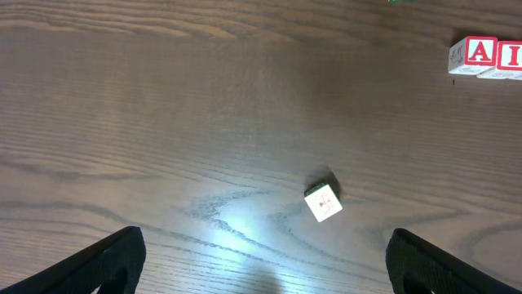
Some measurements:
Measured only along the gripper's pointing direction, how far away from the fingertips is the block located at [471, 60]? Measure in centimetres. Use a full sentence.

Along the gripper's pointing direction, the block located at [471, 60] lies ahead of the fingertips by 20.8 centimetres.

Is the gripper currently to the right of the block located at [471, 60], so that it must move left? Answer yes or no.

No

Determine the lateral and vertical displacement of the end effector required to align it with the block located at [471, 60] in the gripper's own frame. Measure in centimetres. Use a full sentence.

Aligning the claw with the block located at [471, 60] in the end effector's frame takes 21.2 centimetres to the right and 3.5 centimetres up.

